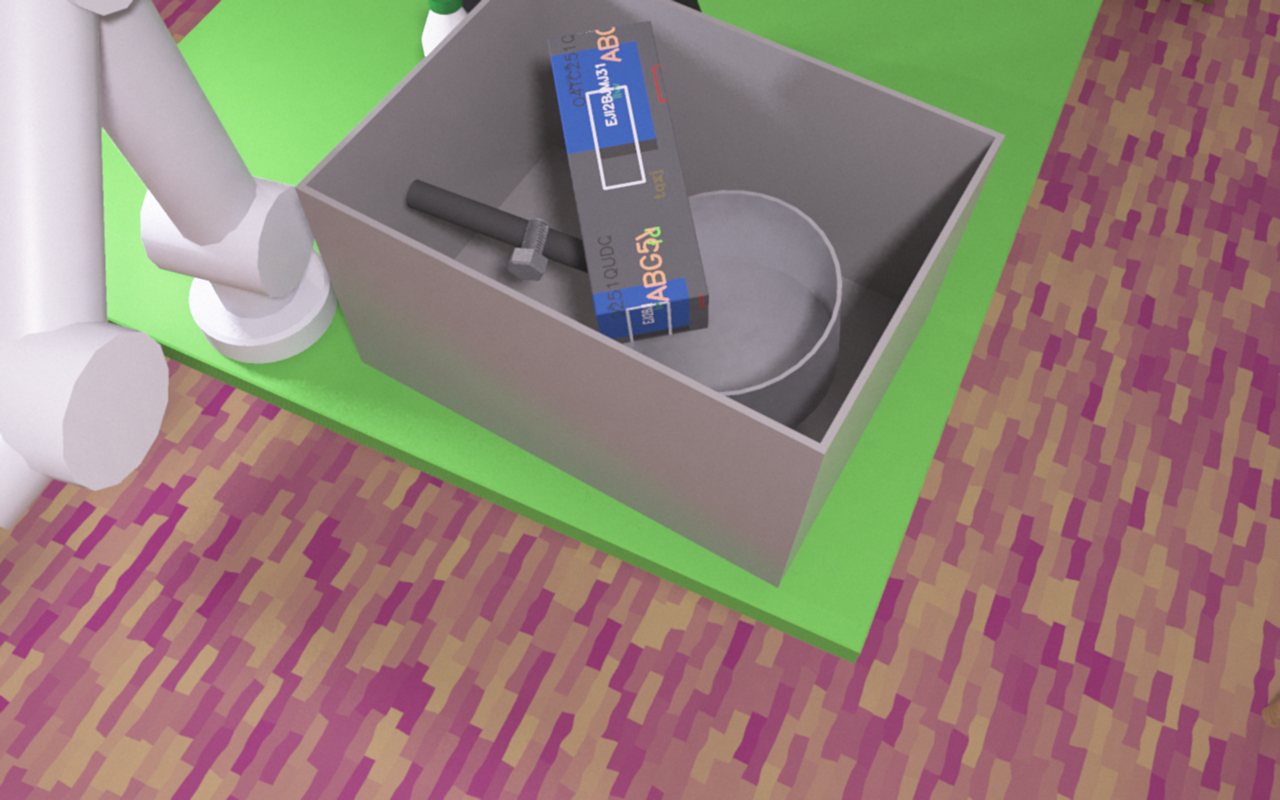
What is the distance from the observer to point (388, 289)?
781 mm

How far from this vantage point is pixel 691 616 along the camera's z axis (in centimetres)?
153.4

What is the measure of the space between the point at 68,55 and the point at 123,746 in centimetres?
114.5

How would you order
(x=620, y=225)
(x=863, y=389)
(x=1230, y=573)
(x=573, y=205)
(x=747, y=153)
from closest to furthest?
(x=863, y=389) < (x=620, y=225) < (x=747, y=153) < (x=573, y=205) < (x=1230, y=573)

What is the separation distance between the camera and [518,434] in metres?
0.86

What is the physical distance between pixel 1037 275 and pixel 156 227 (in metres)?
1.48

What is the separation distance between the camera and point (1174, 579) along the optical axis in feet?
5.16

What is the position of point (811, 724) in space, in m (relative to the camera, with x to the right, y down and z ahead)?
(0.233, 0.440, 1.459)

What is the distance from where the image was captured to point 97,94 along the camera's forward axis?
59.0cm

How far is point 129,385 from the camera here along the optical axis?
59.2 cm

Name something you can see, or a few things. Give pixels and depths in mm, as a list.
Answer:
- box [629,184]: 730 mm

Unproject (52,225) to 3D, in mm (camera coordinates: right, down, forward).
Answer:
(-307, -91, 563)

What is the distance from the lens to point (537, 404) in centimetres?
79.8

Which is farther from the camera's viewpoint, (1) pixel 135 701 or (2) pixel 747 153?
(1) pixel 135 701

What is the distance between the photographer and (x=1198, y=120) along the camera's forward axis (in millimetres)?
2051

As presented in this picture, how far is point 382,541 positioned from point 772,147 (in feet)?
3.10

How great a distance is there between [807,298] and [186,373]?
4.035 ft
